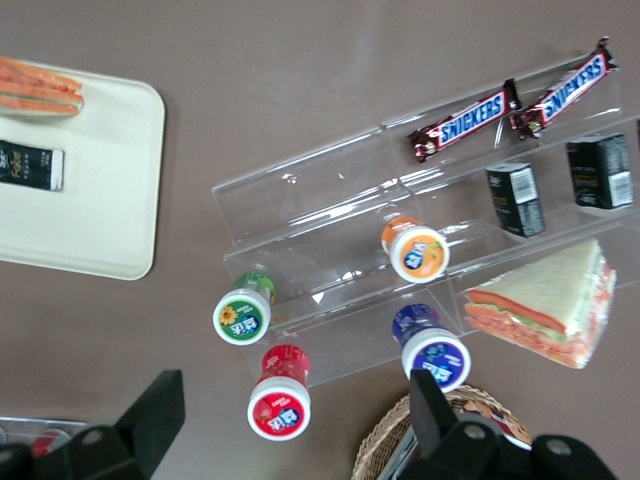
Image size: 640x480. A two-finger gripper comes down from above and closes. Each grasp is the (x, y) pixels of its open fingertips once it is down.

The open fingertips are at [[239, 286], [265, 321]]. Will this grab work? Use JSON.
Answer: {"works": false, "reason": "too_narrow"}

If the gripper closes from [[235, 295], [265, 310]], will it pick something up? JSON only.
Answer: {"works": false, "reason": "too_narrow"}

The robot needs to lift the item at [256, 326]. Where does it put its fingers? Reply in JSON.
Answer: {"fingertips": [[214, 292], [278, 323]]}

